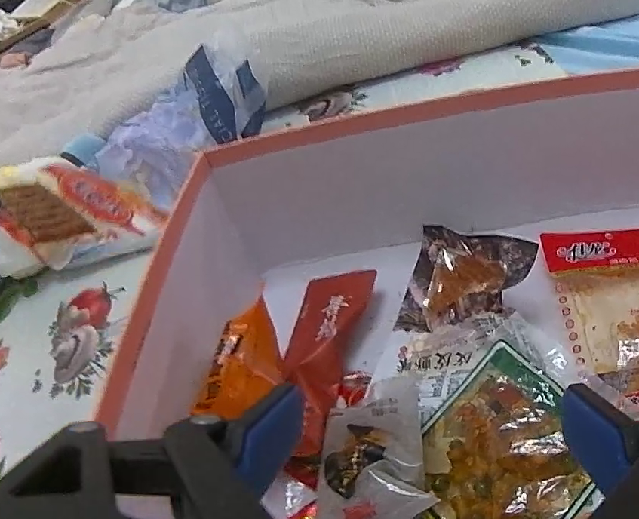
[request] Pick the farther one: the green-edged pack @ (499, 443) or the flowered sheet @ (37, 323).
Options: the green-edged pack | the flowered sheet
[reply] the flowered sheet
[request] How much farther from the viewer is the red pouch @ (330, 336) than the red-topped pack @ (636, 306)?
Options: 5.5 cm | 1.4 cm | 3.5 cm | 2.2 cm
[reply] 5.5 cm
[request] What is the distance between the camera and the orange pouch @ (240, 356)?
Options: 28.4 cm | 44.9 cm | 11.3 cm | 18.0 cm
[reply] 28.4 cm
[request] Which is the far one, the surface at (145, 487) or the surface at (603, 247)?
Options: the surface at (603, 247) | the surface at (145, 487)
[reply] the surface at (603, 247)
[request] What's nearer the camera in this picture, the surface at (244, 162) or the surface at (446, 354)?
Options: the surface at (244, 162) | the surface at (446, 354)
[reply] the surface at (446, 354)
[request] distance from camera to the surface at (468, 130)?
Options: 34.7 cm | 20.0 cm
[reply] 34.7 cm
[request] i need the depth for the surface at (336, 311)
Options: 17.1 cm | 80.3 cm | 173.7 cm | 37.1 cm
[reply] 37.1 cm
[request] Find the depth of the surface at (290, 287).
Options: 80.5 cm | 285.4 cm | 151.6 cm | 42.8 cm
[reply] 42.8 cm
